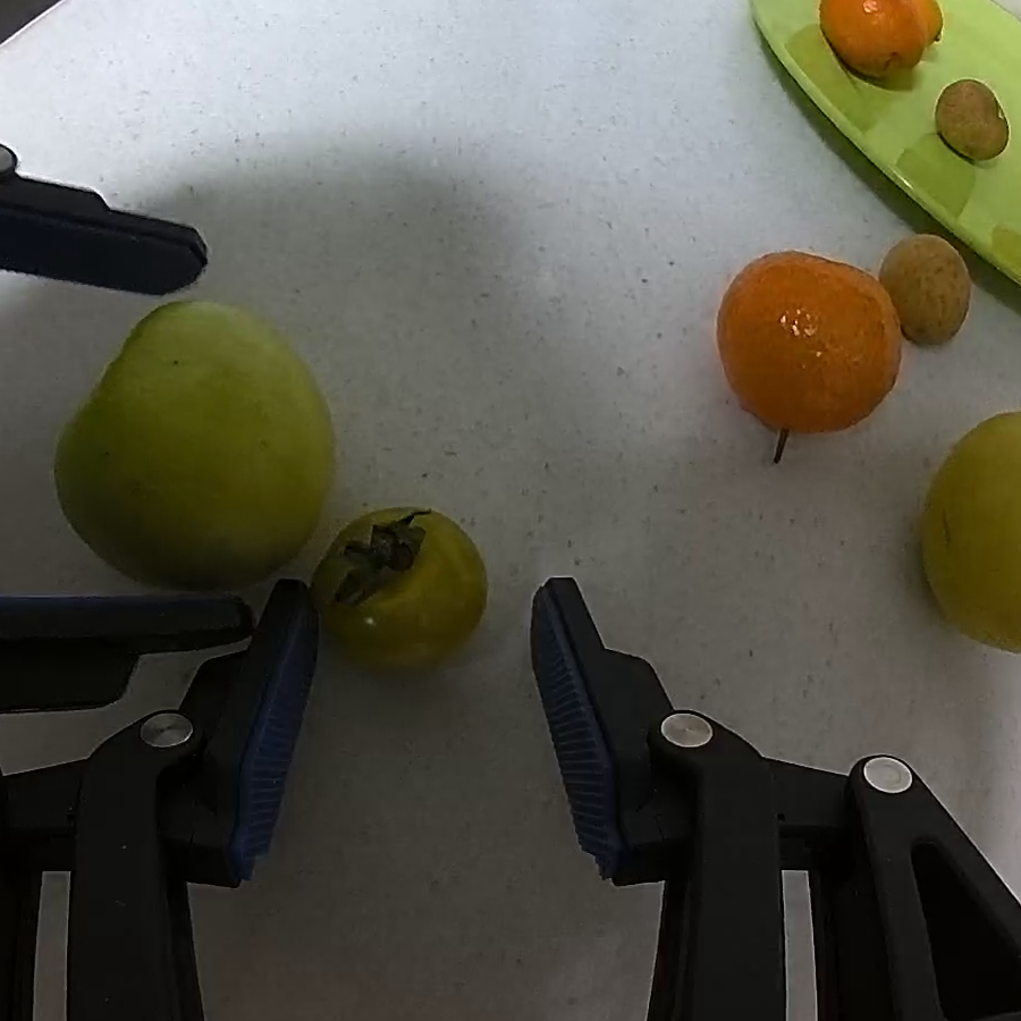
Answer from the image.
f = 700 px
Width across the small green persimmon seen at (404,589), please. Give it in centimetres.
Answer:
Probably around 2.8 cm.
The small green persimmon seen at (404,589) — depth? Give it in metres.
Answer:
About 0.109 m.
